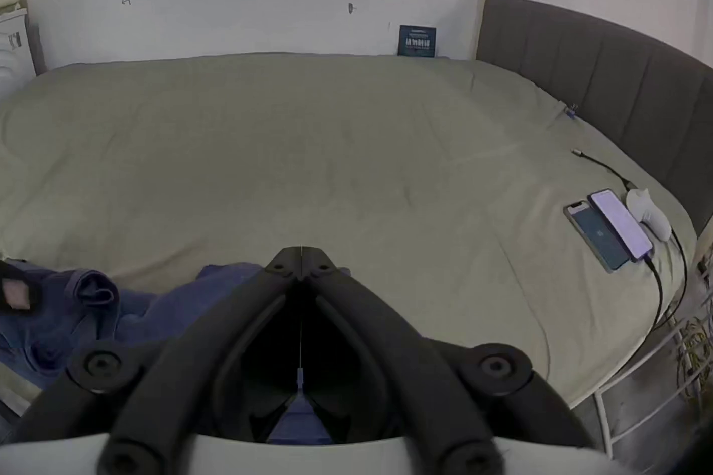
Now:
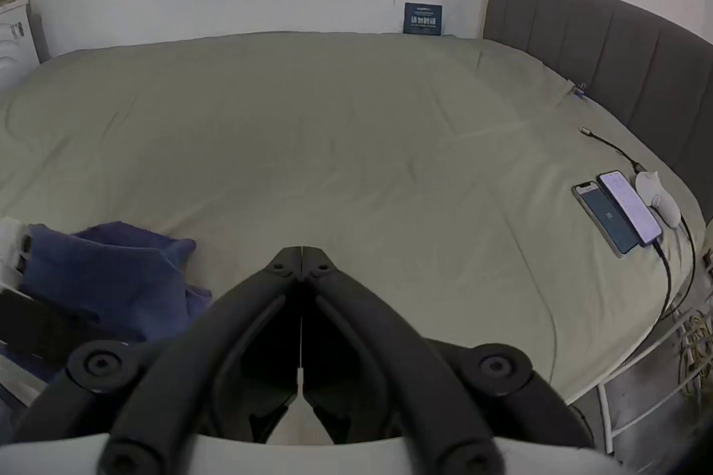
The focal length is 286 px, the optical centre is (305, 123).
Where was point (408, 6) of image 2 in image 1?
[402, 28]
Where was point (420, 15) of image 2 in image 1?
[415, 37]
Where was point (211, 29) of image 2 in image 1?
[208, 48]
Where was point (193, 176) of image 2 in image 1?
[193, 198]
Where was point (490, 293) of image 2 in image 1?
[484, 311]
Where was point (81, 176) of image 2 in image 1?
[80, 194]
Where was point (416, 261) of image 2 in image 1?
[412, 282]
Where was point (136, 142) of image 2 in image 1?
[135, 162]
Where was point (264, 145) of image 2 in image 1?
[263, 169]
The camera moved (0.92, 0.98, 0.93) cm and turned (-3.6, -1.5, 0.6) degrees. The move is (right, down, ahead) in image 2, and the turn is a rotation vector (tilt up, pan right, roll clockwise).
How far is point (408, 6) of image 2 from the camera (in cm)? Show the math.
Same point in image 1: (402, 28)
Lens distortion: too large to triangulate
Estimated depth ≈ 108.7 cm
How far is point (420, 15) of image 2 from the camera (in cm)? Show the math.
Same point in image 1: (415, 37)
Lens distortion: too large to triangulate
Estimated depth ≈ 110.4 cm
